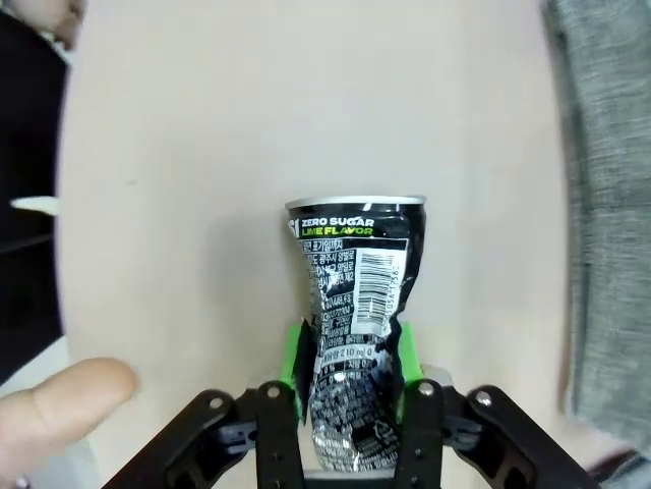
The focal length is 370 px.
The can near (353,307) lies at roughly 4.9 inches from the camera.
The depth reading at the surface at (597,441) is 7.7 inches.
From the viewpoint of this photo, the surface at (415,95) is 6.5 inches away.
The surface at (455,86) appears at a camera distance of 6.6 inches.
